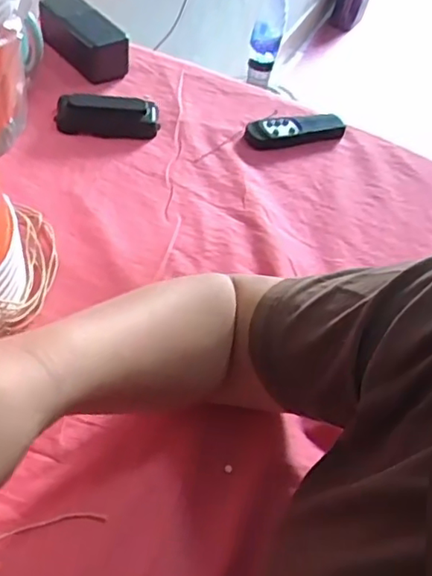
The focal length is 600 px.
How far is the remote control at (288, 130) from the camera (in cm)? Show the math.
Opposite edges: (244, 136), (346, 127)
Real span across the line of sight ≈ 11.3 cm
Span in pixels = √((346 − 244)² + (136 − 127)²) = 102 px
Depth = focal length × real span ÷ span in pixels = 600 × 11.3 ÷ 102 = 66.5 cm
